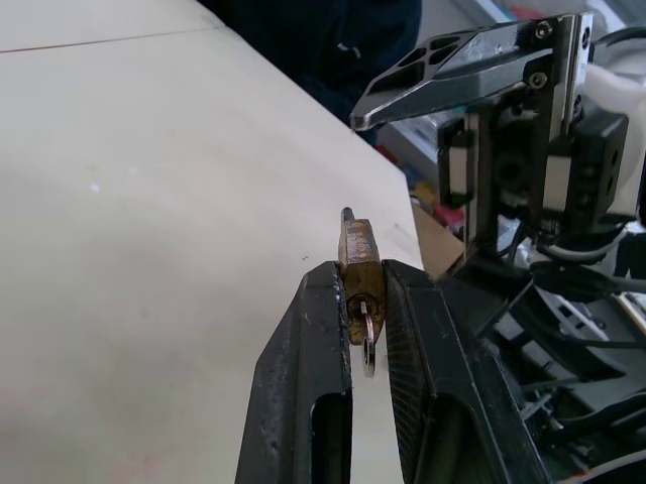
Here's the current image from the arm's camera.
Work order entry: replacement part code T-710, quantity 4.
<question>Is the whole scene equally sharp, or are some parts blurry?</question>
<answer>The image is somewhat soft, and the background on the right is blurry.</answer>
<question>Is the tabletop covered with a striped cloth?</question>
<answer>No, it's bare.</answer>
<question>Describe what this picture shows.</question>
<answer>Black gripper fingers hold a small brass-coloured padlock with a key in it above a pale tabletop, with another robotic gripper at the upper right.</answer>
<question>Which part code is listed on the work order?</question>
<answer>The part code listed is T-710.</answer>
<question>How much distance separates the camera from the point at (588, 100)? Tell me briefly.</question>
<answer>133 mm or so.</answer>
